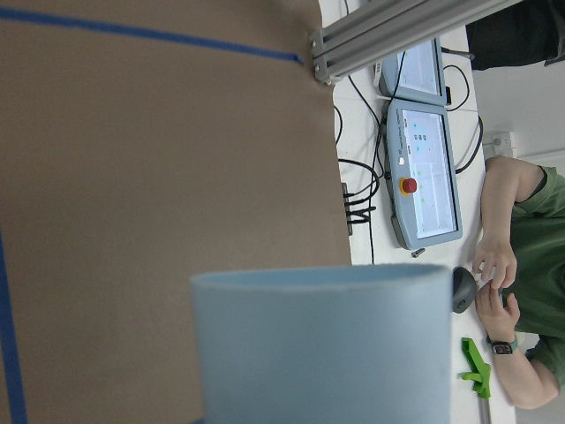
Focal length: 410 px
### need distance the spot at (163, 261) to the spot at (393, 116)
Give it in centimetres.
It's about 56.2 centimetres.

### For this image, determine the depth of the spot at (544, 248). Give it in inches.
That's 44.1 inches.

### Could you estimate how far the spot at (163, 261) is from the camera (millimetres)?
It's 395 millimetres away.

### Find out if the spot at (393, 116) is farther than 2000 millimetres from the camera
no

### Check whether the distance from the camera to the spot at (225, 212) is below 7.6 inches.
no

